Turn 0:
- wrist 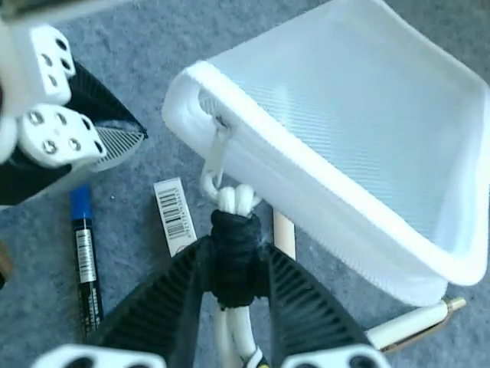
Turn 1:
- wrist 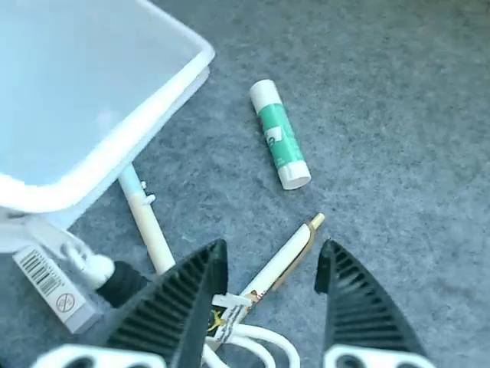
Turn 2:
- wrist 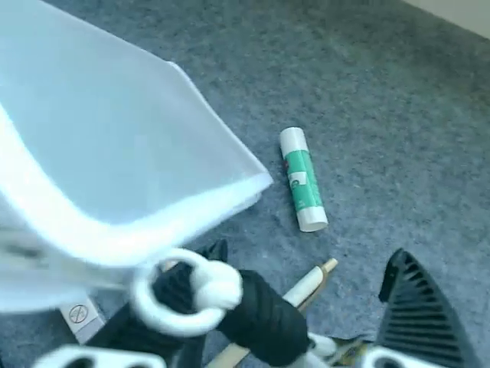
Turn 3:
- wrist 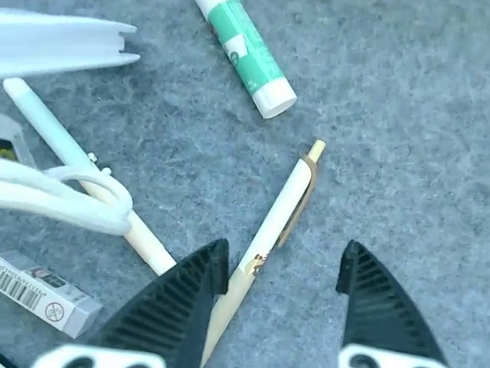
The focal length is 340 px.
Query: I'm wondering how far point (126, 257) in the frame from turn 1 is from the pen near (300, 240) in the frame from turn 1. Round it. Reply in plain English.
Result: The real-world distance between the pen near (300, 240) in the frame from turn 1 and point (126, 257) in the frame from turn 1 is approximately 11 centimetres.
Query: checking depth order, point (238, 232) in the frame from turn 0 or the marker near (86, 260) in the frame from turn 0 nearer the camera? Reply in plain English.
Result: Looking at point (238, 232) in the frame from turn 0 and the marker near (86, 260) in the frame from turn 0, what sits nearer the lens is point (238, 232) in the frame from turn 0.
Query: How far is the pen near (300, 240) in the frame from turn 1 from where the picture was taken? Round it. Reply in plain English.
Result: Seen from the camera, the pen near (300, 240) in the frame from turn 1 lies at a depth of 22 centimetres.
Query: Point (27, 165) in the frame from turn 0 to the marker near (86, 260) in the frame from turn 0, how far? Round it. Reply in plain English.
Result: The distance from point (27, 165) in the frame from turn 0 to the marker near (86, 260) in the frame from turn 0 is 8 centimetres.
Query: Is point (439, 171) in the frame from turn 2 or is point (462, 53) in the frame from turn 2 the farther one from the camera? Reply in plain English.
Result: Of the two, point (439, 171) in the frame from turn 2 and point (462, 53) in the frame from turn 2, the farther is point (462, 53) in the frame from turn 2.
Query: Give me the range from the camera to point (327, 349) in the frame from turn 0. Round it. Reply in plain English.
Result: The depth of point (327, 349) in the frame from turn 0 is 8 centimetres.
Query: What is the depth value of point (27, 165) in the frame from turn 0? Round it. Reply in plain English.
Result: Seen from the camera, point (27, 165) in the frame from turn 0 lies at a depth of 11 centimetres.
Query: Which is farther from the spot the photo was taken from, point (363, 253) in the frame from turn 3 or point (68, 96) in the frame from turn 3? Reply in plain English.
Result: Between point (363, 253) in the frame from turn 3 and point (68, 96) in the frame from turn 3, the greater distance from the camera belongs to point (68, 96) in the frame from turn 3.
